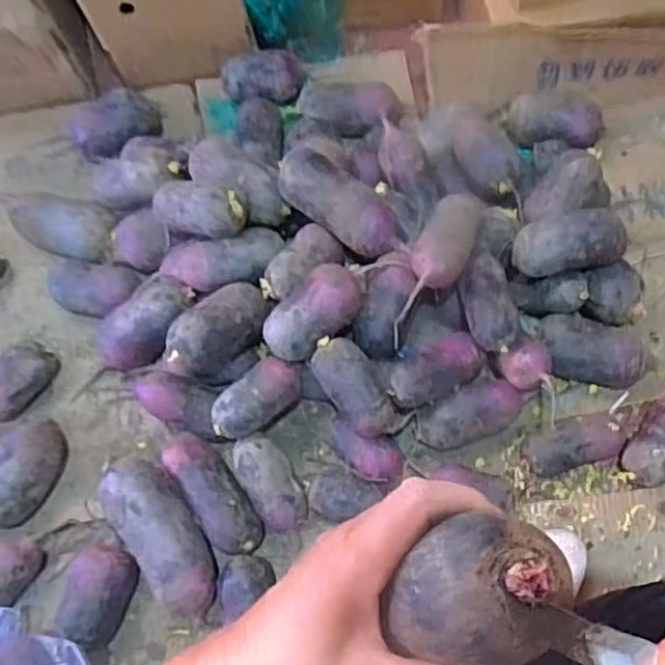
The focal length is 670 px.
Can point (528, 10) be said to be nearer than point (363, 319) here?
No

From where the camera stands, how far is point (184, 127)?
1032 millimetres

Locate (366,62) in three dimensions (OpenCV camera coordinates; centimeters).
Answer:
(6.1, -34.9, 102.5)

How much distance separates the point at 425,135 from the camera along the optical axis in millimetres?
938

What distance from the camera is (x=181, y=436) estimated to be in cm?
82.7

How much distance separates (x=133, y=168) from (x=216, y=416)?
1.060 ft

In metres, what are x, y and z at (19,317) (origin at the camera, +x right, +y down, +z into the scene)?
(-0.379, -0.001, 0.932)

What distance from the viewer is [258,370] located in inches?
30.66

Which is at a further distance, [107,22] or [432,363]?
[107,22]

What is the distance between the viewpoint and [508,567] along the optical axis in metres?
0.219

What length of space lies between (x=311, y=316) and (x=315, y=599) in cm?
53.1

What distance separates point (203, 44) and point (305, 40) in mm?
147

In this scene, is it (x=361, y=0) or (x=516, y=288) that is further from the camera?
(x=361, y=0)

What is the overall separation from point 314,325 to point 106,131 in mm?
407

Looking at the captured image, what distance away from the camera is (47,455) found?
80.1 cm

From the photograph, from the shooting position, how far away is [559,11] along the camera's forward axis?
36.09 inches

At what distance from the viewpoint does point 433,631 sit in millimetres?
222

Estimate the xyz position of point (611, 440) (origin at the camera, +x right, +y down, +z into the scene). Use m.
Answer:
(0.340, 0.132, 0.765)

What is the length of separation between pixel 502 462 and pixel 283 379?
0.283 metres

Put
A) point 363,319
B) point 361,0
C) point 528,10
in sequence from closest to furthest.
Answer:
1. point 363,319
2. point 528,10
3. point 361,0

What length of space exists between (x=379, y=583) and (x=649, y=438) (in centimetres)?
61.1

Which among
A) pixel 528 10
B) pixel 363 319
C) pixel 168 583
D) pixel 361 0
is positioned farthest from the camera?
pixel 361 0

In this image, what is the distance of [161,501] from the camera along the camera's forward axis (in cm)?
75.2
